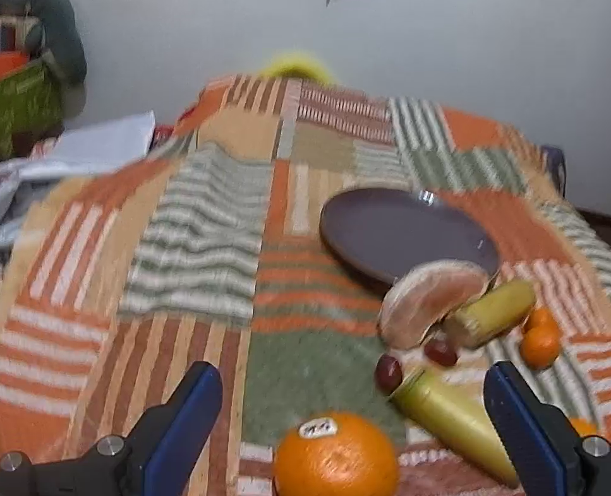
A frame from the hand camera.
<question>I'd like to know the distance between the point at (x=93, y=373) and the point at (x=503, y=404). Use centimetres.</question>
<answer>roughly 26.9 centimetres</answer>
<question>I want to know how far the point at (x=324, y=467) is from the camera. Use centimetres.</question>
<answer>16.6 centimetres from the camera.</answer>
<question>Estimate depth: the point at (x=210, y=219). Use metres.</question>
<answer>It's about 0.383 metres away.</answer>
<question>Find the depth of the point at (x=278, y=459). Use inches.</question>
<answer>Somewhere near 7.2 inches.</answer>
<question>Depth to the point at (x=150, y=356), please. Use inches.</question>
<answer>10.1 inches, roughly.</answer>
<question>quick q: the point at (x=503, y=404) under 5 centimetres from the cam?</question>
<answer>Nope.</answer>
